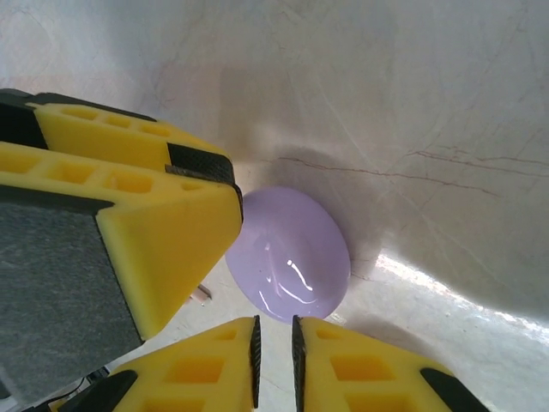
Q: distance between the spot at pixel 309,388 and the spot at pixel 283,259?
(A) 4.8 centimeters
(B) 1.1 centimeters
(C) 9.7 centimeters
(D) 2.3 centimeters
A
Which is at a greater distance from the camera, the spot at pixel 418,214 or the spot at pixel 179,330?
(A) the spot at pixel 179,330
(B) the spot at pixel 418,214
A
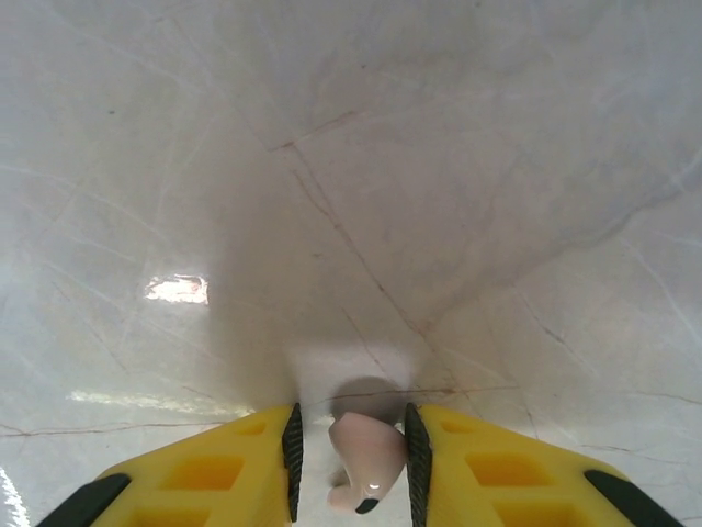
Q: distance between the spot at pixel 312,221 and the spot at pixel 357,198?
0.8 centimeters
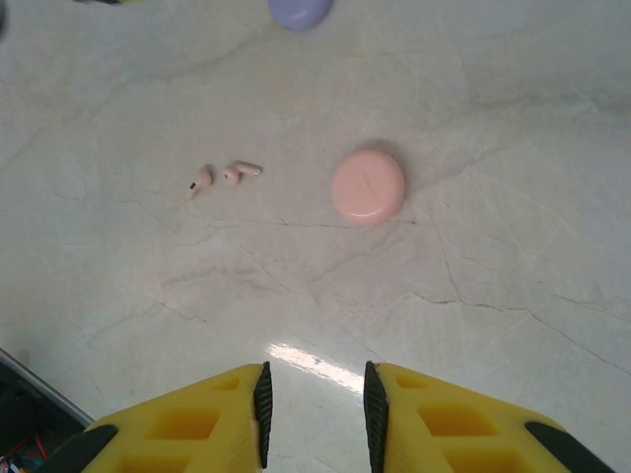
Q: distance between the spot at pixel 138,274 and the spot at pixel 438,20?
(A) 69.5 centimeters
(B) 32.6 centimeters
B
